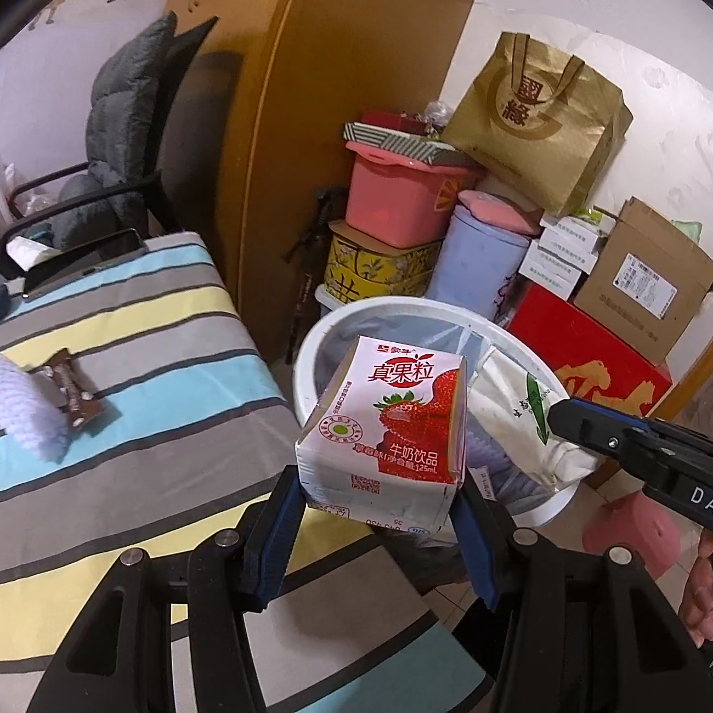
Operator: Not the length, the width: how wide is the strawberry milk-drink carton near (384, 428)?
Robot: 2.0 in.
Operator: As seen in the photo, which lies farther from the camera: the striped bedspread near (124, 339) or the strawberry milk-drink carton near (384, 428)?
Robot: The striped bedspread.
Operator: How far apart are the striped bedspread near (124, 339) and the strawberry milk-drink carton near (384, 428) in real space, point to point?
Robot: 8.8 in.
